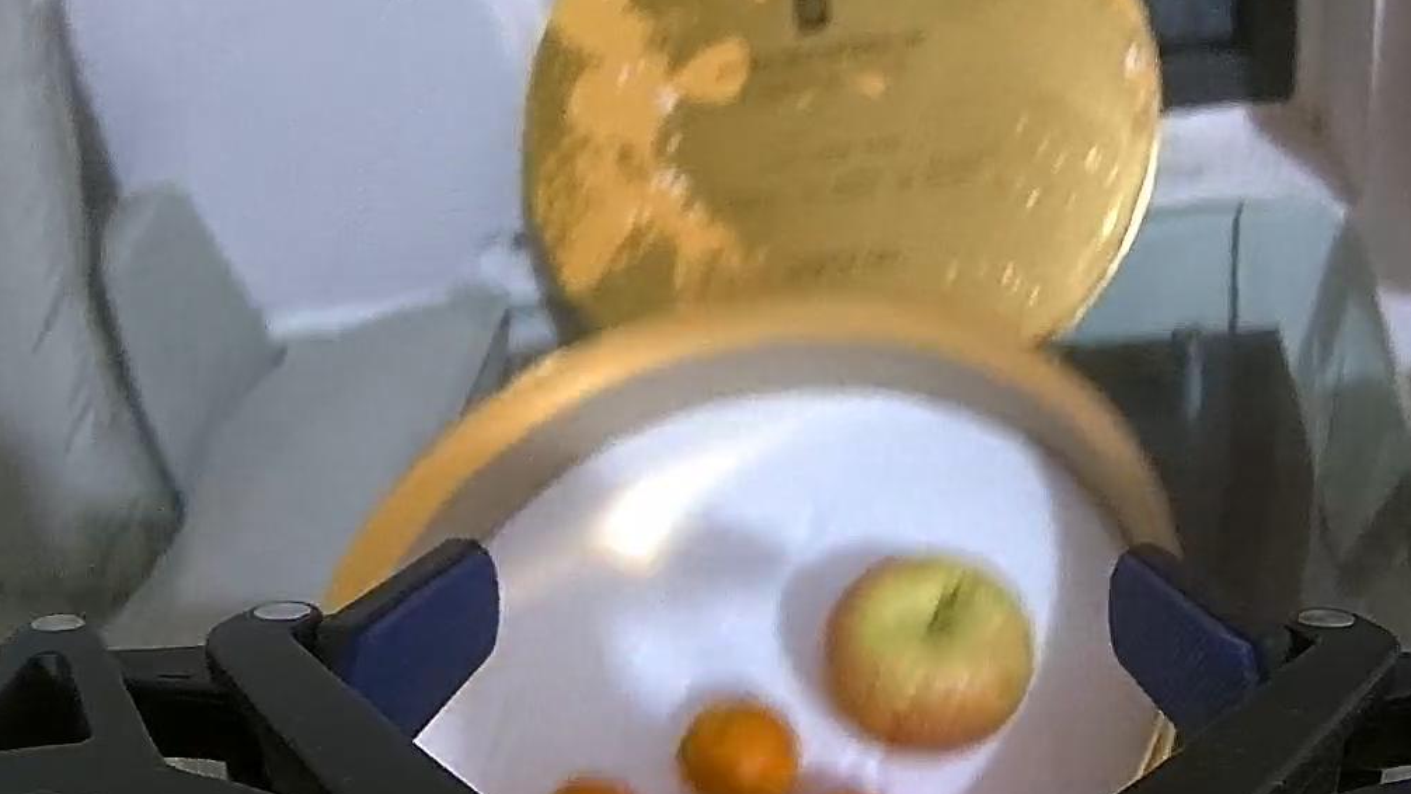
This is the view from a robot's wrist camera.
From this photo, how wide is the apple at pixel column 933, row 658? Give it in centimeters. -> Approximately 7.4 centimeters.
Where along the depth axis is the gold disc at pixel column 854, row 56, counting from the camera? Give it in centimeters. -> Approximately 56.5 centimeters.
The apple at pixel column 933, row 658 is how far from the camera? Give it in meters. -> Approximately 0.352 meters.
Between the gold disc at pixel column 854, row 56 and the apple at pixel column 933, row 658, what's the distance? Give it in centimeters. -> Approximately 34.0 centimeters.
